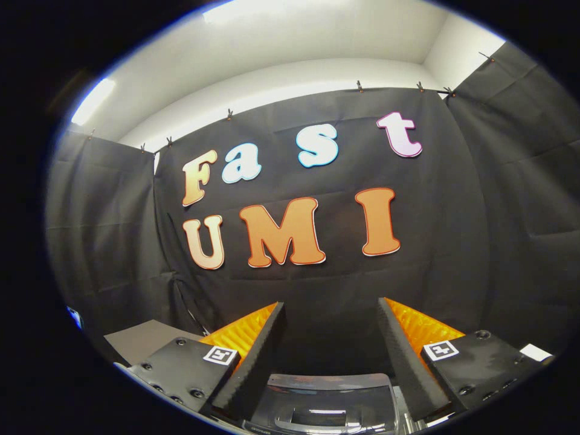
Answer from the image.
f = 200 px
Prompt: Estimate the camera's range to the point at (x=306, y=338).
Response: 33 inches.

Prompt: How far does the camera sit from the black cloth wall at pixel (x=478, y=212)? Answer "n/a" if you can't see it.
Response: 24 inches.

